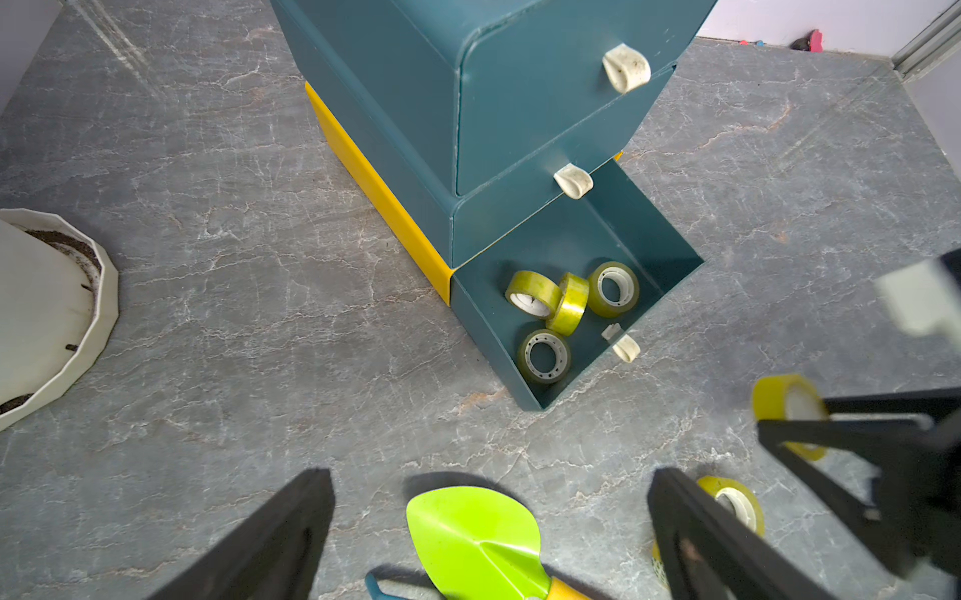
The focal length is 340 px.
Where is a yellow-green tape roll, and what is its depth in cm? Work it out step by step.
Pixel: (575, 288)
Endpoints: (559, 333), (579, 277)
Size in the image = sqrt((579 - 559)^2 + (333 - 277)^2) = 59 px
Real size: about 4.6 cm
Distance from the camera = focal length * real size / size in the image = 340 * 4.6 / 59 = 26.5 cm
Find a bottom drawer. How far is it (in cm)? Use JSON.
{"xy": [608, 226], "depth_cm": 34.5}
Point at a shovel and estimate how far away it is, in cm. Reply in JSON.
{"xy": [475, 534], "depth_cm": 24.3}
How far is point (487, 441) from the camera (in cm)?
27.1
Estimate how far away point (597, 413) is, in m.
0.289
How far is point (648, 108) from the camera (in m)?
0.243
